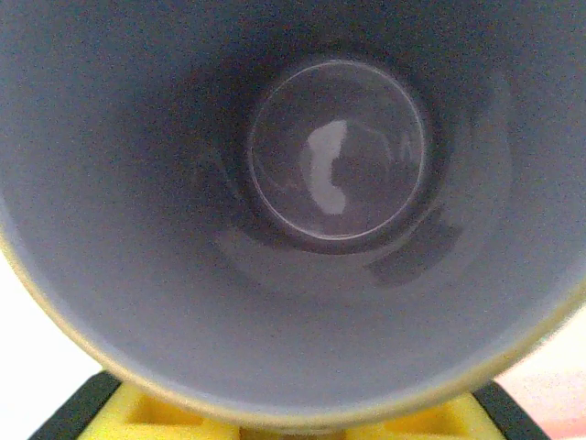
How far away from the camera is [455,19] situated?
8.6 centimetres

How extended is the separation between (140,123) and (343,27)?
8.0 cm

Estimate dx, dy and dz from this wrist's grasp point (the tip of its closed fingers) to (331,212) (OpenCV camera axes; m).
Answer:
(0.016, -0.032, 0.058)

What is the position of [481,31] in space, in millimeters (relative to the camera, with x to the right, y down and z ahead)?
(43, -42, 80)

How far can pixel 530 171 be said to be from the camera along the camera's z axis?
0.198 feet

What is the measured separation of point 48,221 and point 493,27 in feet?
0.300

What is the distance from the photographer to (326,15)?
4.59 inches

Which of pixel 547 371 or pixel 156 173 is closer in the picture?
pixel 156 173

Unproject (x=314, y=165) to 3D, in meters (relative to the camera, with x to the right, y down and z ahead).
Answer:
(0.010, -0.023, 0.154)

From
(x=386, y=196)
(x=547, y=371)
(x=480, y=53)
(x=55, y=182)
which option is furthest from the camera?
(x=547, y=371)

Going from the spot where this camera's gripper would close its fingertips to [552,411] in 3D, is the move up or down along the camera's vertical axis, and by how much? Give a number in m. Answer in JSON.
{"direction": "down", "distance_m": 0.116}

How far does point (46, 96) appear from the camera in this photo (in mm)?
58

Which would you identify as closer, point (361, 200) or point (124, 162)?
point (124, 162)

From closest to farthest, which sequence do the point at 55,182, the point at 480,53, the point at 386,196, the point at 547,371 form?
the point at 55,182 < the point at 480,53 < the point at 386,196 < the point at 547,371

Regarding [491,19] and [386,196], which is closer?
[491,19]

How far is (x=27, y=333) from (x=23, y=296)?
0.99 inches

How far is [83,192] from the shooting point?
61 mm

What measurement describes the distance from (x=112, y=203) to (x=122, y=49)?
3.2cm

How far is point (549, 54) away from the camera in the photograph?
0.060 metres

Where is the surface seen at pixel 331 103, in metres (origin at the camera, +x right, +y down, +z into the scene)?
(0.017, -0.048, 0.151)

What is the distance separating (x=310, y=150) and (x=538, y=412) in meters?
0.275

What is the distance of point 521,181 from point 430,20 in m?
0.057

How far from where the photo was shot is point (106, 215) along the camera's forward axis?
0.208ft

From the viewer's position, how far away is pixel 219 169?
119 mm

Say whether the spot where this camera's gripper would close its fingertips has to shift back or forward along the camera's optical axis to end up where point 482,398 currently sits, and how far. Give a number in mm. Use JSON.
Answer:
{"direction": "back", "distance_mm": 39}

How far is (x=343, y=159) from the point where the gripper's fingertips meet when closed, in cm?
8.2

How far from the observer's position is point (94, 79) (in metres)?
0.067
